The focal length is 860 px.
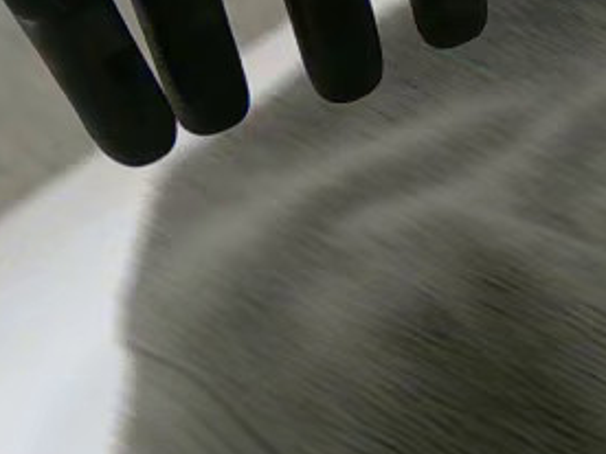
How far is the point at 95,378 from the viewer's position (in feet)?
1.18

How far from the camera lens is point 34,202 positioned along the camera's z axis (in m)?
0.66

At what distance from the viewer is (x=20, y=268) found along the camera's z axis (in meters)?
0.54

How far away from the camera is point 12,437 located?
35.7 cm

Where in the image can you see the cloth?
(459,430)

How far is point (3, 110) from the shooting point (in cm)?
66.3

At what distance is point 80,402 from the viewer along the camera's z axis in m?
0.35

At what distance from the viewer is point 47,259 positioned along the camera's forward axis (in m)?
0.52
